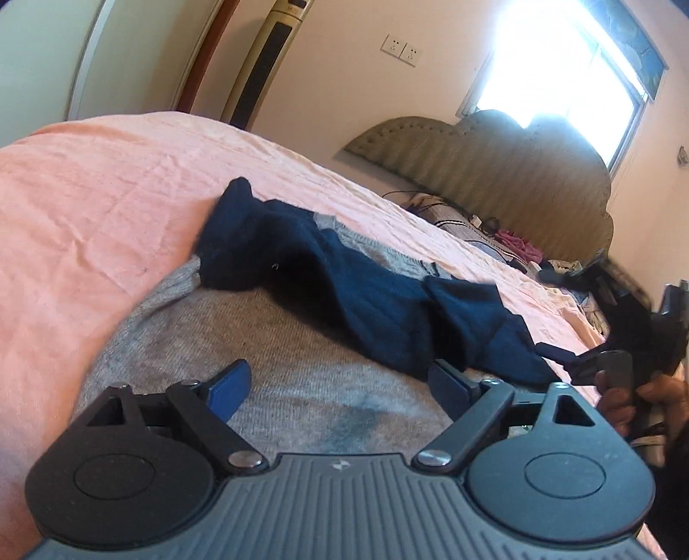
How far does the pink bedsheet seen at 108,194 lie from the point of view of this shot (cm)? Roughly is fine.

approximately 21 cm

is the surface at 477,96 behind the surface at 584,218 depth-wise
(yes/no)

no

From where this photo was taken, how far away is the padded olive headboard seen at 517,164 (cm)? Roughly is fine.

approximately 130 cm

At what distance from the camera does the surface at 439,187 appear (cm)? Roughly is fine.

approximately 136 cm

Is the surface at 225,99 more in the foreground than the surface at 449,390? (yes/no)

no

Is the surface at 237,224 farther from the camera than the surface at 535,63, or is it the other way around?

the surface at 535,63

